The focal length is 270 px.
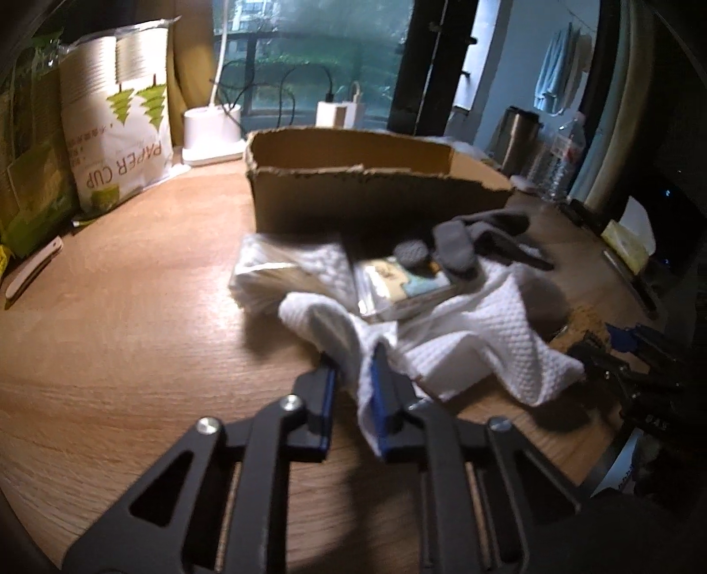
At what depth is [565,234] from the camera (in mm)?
361

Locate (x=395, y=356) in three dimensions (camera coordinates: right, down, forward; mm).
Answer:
(24, 38, 138)

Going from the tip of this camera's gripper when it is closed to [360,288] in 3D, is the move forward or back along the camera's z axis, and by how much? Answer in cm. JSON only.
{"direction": "forward", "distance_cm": 3.2}

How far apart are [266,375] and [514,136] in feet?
2.031

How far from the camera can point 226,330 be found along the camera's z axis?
0.153 meters

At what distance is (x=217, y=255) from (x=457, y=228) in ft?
0.609

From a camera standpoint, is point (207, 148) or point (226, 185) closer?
point (226, 185)

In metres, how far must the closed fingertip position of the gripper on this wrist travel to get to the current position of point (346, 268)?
0.056

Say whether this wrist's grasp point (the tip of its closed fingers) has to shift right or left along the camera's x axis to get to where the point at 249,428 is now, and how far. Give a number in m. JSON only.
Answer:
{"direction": "left", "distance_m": 0.030}

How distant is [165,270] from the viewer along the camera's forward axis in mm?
176

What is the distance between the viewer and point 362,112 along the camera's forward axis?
1.403 ft

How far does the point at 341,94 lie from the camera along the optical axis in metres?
0.512

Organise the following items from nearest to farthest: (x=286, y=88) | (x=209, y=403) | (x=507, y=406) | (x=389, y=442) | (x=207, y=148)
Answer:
(x=389, y=442)
(x=209, y=403)
(x=507, y=406)
(x=207, y=148)
(x=286, y=88)

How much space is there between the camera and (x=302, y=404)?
7.7cm

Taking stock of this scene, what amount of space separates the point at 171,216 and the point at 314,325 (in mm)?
222

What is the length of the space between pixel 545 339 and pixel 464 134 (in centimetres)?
238.5

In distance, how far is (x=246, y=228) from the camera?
0.228 meters

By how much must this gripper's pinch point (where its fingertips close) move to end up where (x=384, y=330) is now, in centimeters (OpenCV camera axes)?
(1.8, -1.1, 0.8)

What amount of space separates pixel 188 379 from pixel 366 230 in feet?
0.583

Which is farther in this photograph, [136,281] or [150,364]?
[136,281]

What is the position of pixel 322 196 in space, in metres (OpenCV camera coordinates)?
(-0.020, -0.064, 0.188)

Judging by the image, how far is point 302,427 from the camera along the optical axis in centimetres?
7.3

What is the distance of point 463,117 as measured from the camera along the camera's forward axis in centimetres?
183.5

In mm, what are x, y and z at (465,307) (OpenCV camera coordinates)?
(75, 15, 166)

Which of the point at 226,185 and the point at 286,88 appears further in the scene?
the point at 286,88

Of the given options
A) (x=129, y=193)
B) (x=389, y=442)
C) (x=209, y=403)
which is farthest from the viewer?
(x=129, y=193)

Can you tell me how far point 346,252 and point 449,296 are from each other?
0.076 metres
